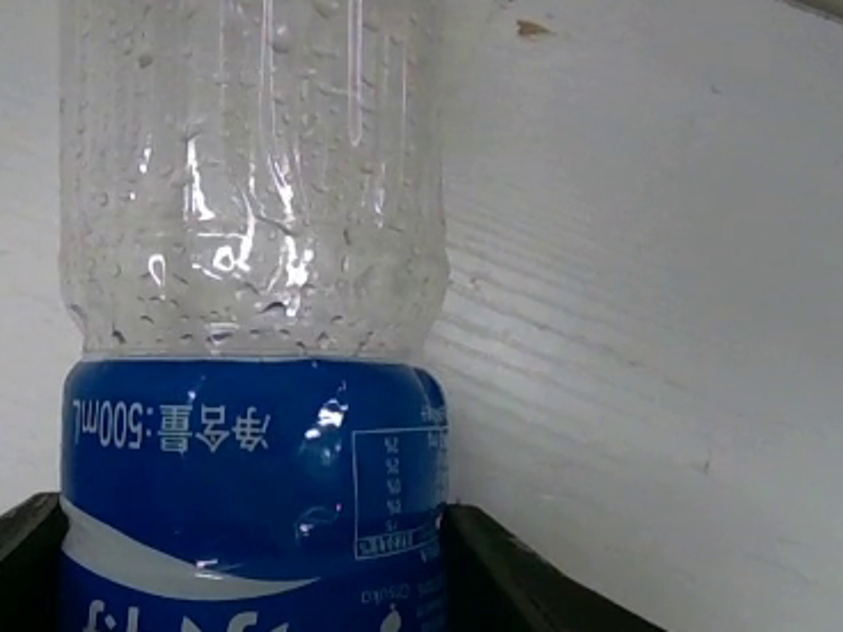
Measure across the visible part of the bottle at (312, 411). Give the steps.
Physical size ≈ 5.4 cm
Opposite edges: (65, 411), (446, 412)
Size in pixels = √((446 − 65)² + (412 − 411)²) = 381 px
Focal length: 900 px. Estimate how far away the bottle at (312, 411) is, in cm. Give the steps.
Distance from the camera = focal length × physical size / size in pixels = 900 × 5.4 / 381 = 12.8 cm
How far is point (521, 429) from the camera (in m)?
0.169
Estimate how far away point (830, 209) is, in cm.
16.2
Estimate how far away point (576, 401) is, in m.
0.168
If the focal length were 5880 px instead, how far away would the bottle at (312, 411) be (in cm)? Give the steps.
Distance from the camera = focal length × physical size / size in pixels = 5880 × 5.4 / 381 = 83.3 cm
